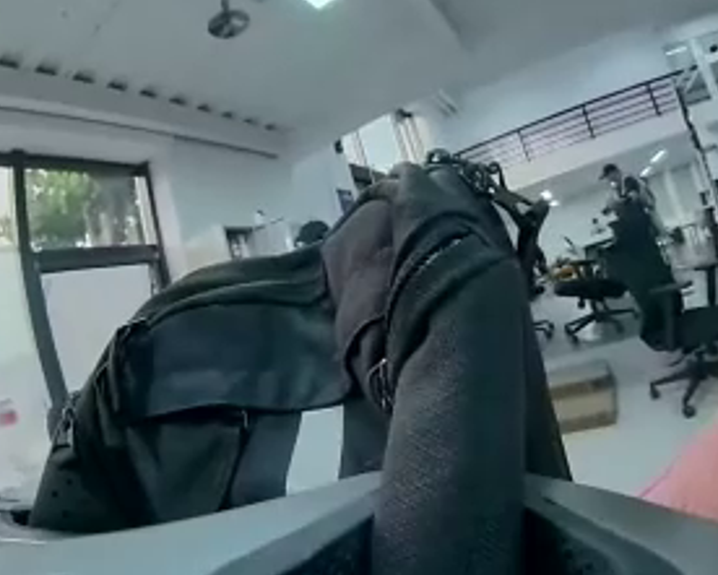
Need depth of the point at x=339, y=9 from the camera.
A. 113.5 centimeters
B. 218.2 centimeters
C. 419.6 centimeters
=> B
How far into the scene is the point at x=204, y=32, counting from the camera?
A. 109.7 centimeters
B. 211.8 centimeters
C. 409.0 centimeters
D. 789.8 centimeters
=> B
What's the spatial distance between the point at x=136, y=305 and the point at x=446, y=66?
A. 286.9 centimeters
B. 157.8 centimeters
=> A
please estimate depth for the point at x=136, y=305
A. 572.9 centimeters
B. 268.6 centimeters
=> B
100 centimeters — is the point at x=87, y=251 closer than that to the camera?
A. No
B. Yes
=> A
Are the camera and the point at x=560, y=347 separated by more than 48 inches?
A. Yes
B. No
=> A
